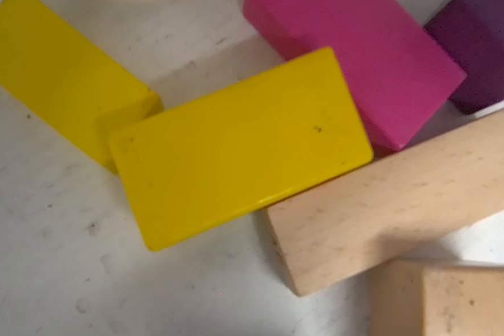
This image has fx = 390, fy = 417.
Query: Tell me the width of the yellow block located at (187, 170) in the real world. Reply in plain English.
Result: Around 2.7cm across.
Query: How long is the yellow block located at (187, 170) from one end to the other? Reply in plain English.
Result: Around 5.7cm, longest side.
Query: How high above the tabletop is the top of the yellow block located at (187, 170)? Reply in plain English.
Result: It reaches 2.8cm.
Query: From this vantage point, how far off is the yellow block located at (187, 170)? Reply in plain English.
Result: The camera is 9.0cm from the yellow block located at (187, 170).
